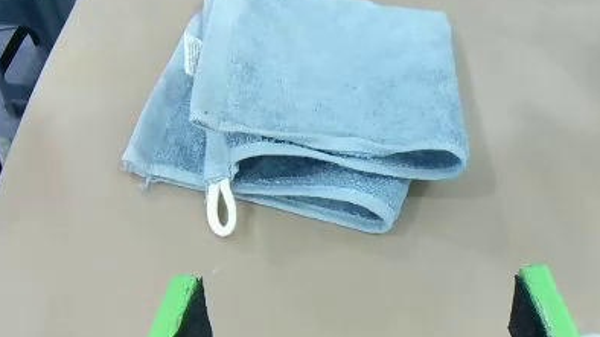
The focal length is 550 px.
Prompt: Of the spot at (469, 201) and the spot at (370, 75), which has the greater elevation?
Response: The spot at (370, 75).

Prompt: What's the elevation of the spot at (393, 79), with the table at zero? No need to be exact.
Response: 2 cm.

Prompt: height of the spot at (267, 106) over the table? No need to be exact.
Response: 2 cm.

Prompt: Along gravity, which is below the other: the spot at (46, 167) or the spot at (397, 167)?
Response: The spot at (46, 167).

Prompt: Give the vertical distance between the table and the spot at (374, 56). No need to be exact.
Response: 2 cm.

